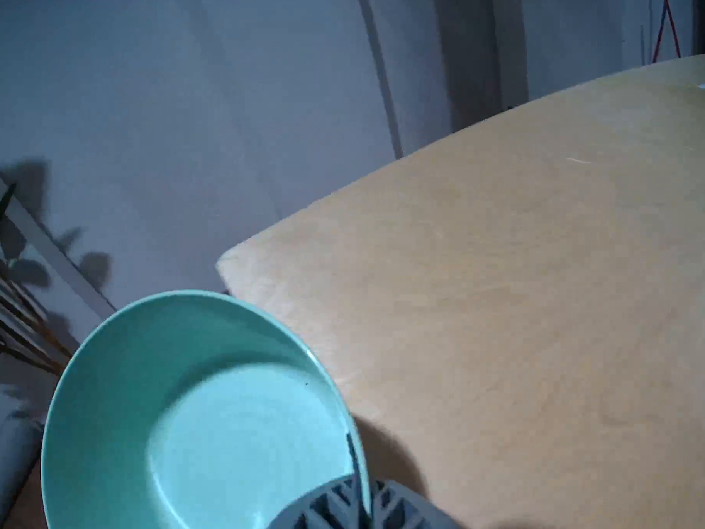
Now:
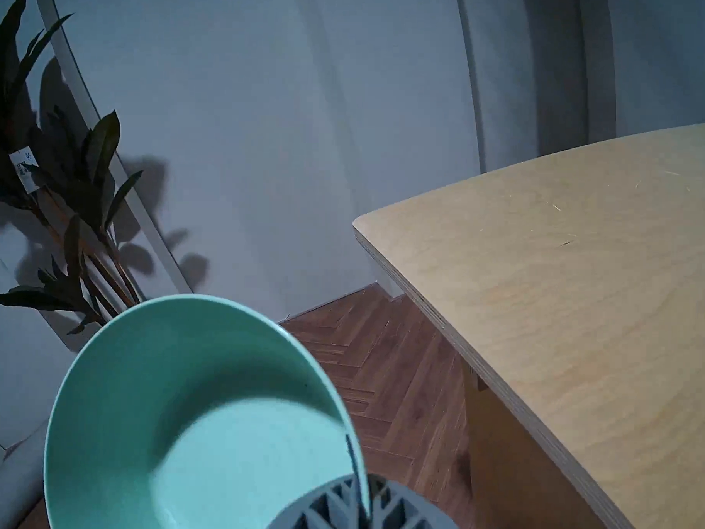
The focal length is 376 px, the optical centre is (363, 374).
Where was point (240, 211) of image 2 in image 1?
[132, 197]
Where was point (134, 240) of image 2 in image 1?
[23, 255]
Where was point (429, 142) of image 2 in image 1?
[327, 95]
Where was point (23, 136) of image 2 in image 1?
out of view
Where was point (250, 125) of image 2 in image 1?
[128, 104]
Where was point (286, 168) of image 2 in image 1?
[175, 142]
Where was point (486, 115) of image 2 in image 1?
[387, 57]
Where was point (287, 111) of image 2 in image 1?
[166, 82]
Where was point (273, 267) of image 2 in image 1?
[180, 251]
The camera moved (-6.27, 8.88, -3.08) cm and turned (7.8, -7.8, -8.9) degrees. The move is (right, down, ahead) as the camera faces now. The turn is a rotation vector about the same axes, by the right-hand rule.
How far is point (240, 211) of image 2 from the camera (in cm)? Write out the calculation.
Same point in image 1: (132, 197)
Lens distortion: too large to triangulate
Depth by eye ≈ 144.7 cm
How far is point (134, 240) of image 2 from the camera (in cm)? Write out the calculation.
Same point in image 1: (23, 255)
Lens distortion: too large to triangulate
Depth by eye ≈ 121.2 cm
